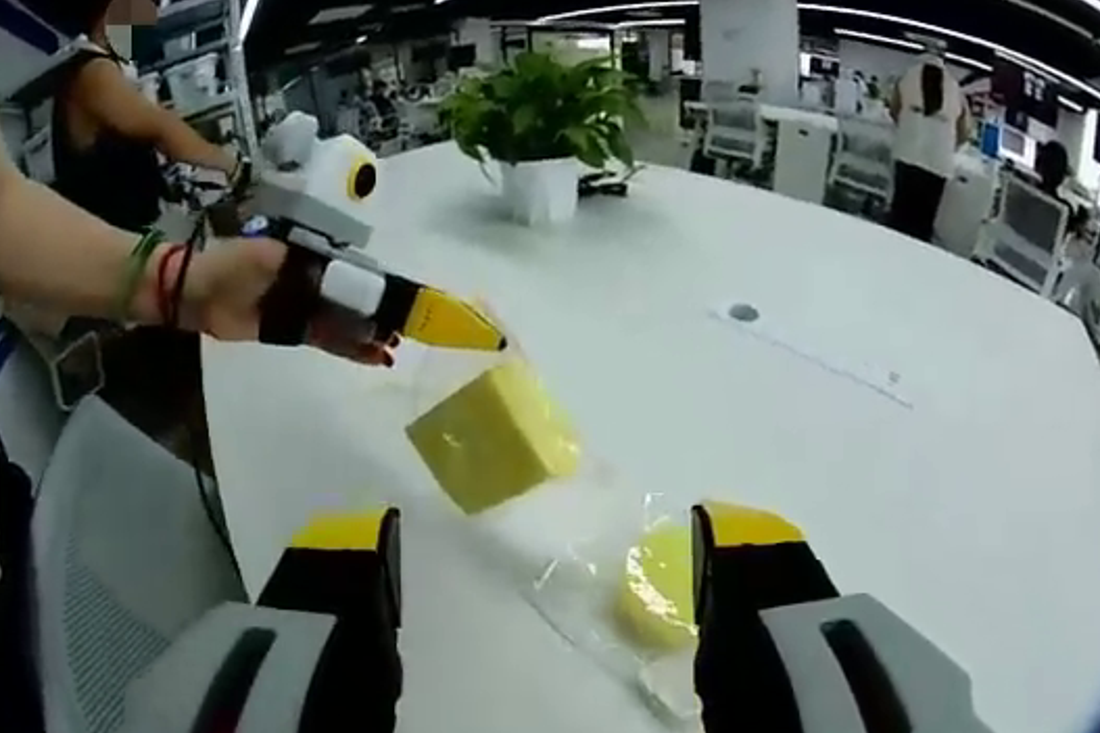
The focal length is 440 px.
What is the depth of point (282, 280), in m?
0.222
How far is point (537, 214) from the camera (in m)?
0.812
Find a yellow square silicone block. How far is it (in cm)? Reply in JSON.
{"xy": [497, 439], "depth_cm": 22.3}
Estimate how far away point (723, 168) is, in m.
3.101
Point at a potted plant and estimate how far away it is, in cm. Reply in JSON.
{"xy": [539, 115], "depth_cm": 67.5}
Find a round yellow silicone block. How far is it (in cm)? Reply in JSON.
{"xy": [656, 608], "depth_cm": 20.7}
